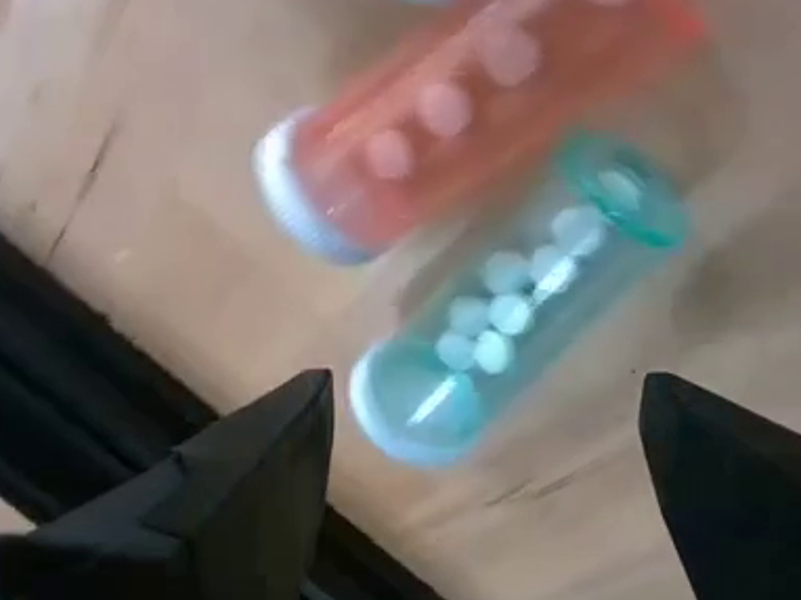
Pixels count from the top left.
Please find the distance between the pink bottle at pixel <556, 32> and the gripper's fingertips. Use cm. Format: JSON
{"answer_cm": 5.7}
